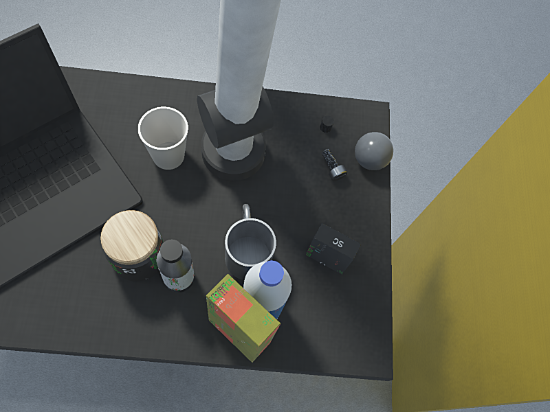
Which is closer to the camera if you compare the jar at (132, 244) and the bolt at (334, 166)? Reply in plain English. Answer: That would be the jar.
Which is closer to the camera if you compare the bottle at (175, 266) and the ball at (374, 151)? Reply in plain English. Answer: That would be the bottle.
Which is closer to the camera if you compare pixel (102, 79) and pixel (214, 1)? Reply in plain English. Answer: That would be pixel (102, 79).
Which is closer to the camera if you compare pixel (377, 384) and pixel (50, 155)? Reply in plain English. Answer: That would be pixel (50, 155).
